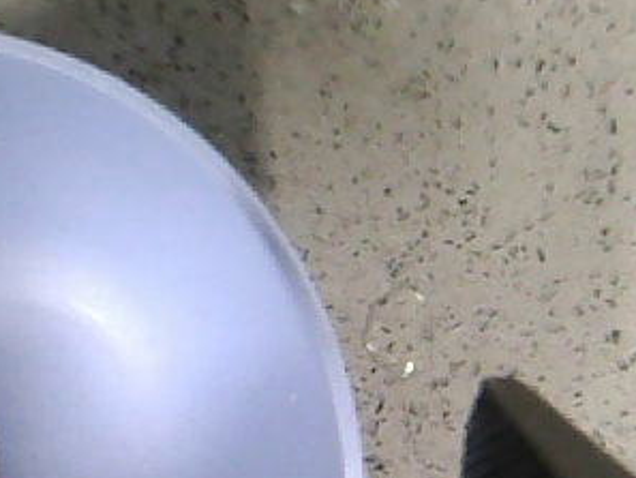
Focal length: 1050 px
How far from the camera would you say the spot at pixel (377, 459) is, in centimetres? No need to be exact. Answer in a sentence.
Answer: The z-distance from the camera to the spot at pixel (377, 459) is 23cm.
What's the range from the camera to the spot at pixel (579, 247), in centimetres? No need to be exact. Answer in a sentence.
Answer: Measured from the camera, the spot at pixel (579, 247) is 23cm away.
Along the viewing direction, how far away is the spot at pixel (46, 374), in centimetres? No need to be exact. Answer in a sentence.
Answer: The photo places the spot at pixel (46, 374) at a depth of 22cm.
